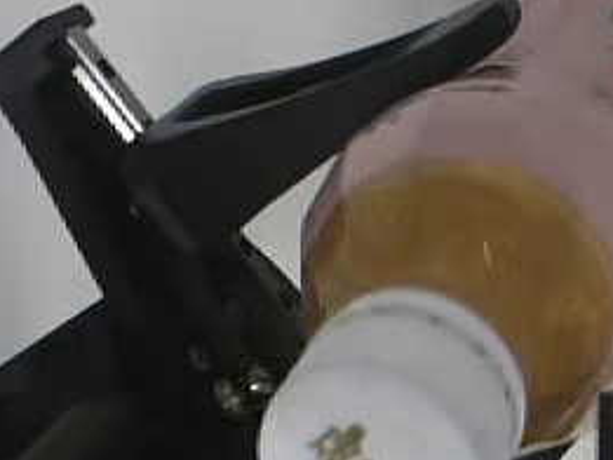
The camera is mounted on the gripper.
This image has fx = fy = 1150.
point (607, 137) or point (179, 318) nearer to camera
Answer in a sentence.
That would be point (607, 137).

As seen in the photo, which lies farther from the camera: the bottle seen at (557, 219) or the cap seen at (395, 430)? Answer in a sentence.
The bottle lies farther out.

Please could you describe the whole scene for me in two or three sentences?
A see-through bottle holding amber-brown liquid fills much of the right side, with its cap towards the camera. A black mechanical gripper with some shiny metal parts reaches in from the left beside it. The background is a plain pale grey surface.

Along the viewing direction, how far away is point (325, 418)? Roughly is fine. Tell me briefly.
Roughly 110 mm from the viewpoint.

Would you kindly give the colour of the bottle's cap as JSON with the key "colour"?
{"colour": "white"}

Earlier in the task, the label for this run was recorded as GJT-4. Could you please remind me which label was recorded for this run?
The label recorded for this run was GJT-4.

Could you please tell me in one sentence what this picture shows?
It is a close-up of a clear container with a light-coloured lid and a brownish liquid inside, next to a dark gripper.

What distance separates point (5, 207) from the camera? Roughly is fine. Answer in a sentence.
Its depth is about 488 mm.

